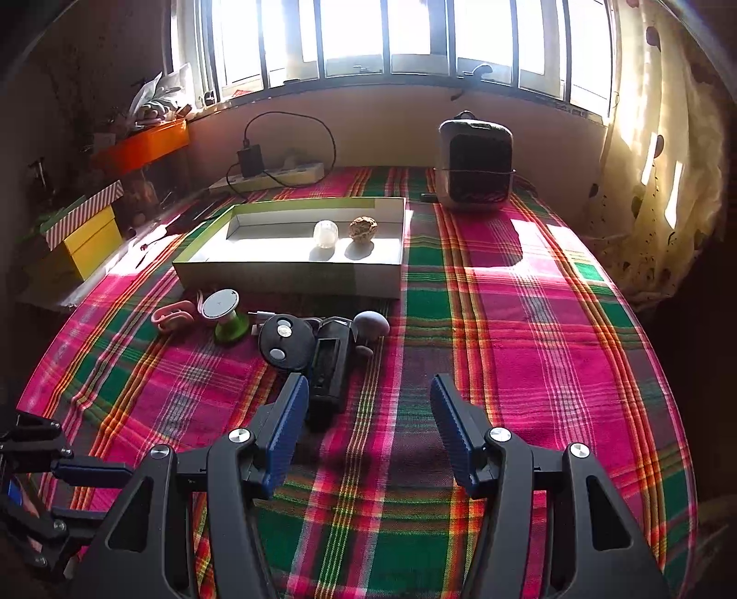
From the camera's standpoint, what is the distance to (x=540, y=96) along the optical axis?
15.73 inches

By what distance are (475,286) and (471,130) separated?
225 mm

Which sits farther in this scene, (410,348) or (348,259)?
(348,259)

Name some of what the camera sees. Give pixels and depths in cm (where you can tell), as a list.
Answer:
- orange tray [143, 143]
- power strip [272, 174]: 51.6 cm
- small heater [473, 165]: 33.0 cm
- yellow box [88, 243]
- white shallow box [294, 271]: 24.0 cm

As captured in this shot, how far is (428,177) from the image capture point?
0.516 metres

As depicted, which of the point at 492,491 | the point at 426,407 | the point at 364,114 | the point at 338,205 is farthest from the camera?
the point at 364,114

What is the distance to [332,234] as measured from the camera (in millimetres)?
302

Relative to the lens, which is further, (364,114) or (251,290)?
(364,114)

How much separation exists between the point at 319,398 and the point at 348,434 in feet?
0.093

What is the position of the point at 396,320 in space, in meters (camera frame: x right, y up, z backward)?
(0.024, -0.009, -0.225)

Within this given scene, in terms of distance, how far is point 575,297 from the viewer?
23.3 centimetres

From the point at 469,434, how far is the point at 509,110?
0.653 meters

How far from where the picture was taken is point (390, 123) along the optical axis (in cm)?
51.4

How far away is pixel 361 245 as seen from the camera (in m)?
0.312

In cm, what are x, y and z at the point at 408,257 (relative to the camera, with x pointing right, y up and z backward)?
(4.4, 5.4, -29.3)

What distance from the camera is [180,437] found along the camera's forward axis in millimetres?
152

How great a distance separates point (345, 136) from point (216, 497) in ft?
2.150

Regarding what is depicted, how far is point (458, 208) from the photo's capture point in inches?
14.86
